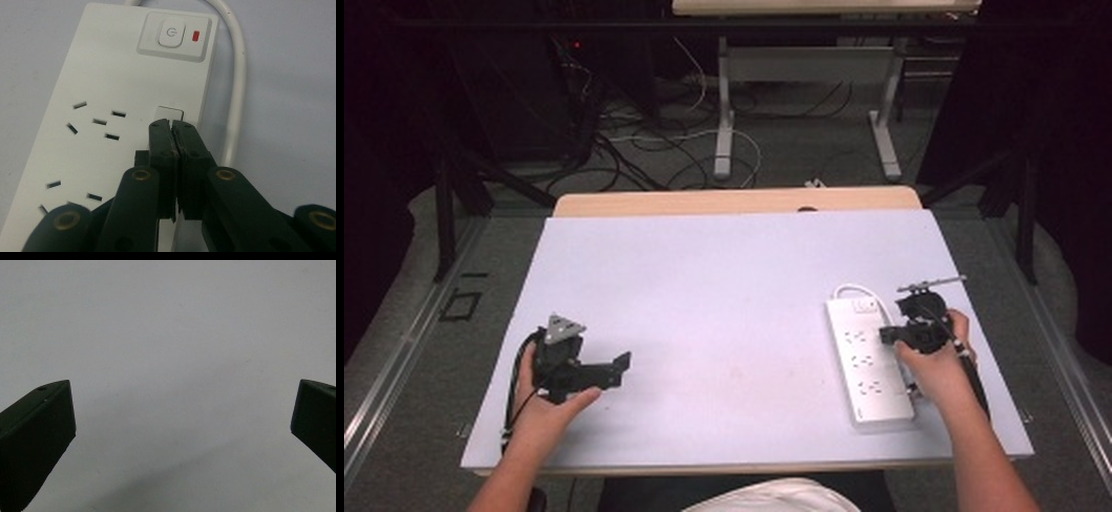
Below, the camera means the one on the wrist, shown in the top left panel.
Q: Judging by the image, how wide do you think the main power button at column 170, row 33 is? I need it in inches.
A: 0.5
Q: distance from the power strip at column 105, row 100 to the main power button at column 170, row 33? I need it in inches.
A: 2.0
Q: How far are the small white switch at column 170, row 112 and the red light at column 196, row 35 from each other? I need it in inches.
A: 1.8
